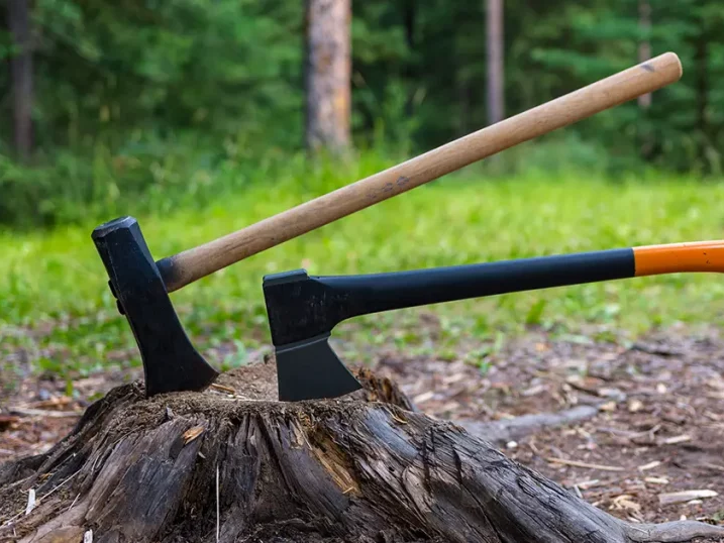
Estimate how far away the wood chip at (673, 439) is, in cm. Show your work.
Opposite edges: (659, 443), (691, 437)
True size ≈ 13.2 cm
Size in the image = √((691 - 659)² + (443 - 437)²) = 33 px
Focal length ≈ 810 px
Distance from the camera = focal length · true size / size in the image = 810 · 13.2 / 33 = 324.0 cm
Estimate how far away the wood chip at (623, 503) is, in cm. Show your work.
Opposite edges: (610, 501), (641, 507)
True size ≈ 10.1 cm
Size in the image = √((641 - 610)² + (507 - 501)²) = 32 px
Distance from the camera = focal length · true size / size in the image = 810 · 10.1 / 32 = 255.7 cm
